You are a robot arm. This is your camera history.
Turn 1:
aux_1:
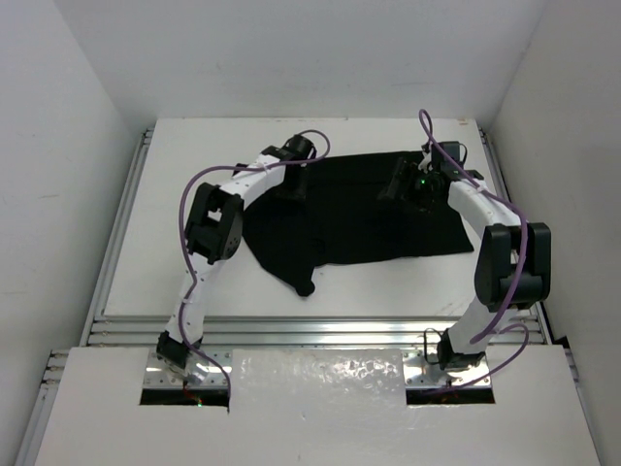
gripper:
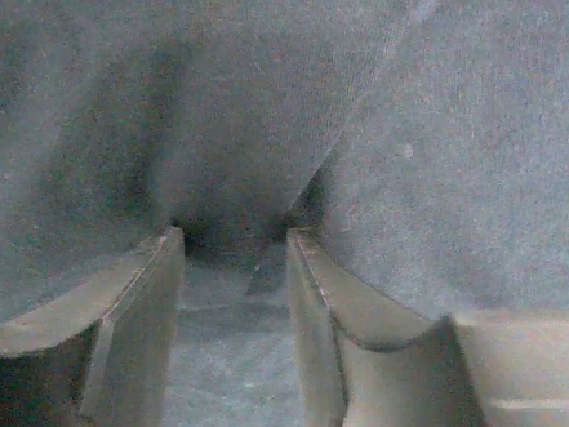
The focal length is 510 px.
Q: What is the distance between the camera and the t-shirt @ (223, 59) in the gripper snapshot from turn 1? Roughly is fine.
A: about 12 centimeters
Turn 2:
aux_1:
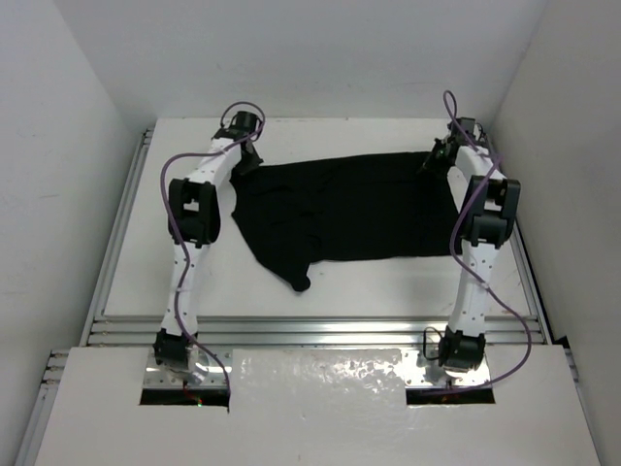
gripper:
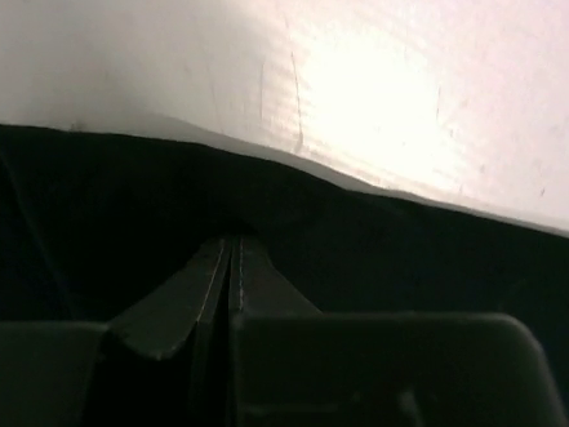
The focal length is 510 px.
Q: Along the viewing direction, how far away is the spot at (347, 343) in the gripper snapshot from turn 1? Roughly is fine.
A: about 7 centimeters
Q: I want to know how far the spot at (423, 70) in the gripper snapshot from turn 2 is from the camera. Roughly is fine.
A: about 14 centimeters
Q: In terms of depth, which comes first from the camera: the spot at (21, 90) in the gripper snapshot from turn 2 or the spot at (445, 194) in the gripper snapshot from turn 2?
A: the spot at (21, 90) in the gripper snapshot from turn 2
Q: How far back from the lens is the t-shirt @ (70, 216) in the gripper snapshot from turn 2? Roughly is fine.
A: about 14 centimeters
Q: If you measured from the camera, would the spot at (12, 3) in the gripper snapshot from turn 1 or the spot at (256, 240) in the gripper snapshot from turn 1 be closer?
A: the spot at (12, 3) in the gripper snapshot from turn 1
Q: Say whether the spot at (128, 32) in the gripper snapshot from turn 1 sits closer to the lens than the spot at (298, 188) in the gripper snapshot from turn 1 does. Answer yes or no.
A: yes
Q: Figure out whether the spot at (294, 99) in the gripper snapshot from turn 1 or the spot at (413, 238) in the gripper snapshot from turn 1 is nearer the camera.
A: the spot at (294, 99) in the gripper snapshot from turn 1
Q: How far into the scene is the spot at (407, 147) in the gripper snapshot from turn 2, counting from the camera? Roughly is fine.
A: about 15 centimeters
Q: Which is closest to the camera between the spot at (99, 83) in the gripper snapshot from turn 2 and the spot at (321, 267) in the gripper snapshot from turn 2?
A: the spot at (99, 83) in the gripper snapshot from turn 2
